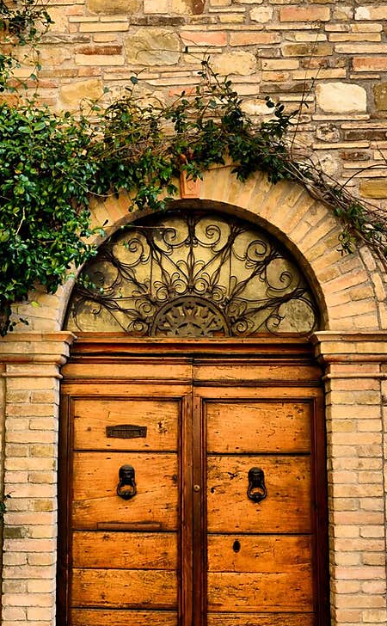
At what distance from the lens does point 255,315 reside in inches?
219

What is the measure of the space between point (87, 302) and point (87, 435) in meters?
0.72

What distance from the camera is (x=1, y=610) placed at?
17.1 feet

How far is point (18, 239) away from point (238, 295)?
1283 millimetres

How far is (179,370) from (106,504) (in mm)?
808

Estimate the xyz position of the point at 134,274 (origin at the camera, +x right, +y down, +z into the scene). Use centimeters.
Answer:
(-33, -21, 558)

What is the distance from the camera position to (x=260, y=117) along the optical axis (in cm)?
544

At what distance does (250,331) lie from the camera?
5554mm

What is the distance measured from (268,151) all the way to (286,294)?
791 millimetres

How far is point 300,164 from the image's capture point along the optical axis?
17.7 feet

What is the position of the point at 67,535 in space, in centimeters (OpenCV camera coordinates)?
(-67, 117, 545)

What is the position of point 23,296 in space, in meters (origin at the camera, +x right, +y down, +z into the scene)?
(-0.87, -0.09, 5.19)

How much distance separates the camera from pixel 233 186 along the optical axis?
213 inches

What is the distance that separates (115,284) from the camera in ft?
18.3

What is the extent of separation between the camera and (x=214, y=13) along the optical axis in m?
5.48

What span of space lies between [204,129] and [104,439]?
1748mm

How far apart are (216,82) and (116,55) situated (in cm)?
58

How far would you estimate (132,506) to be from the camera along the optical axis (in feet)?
18.0
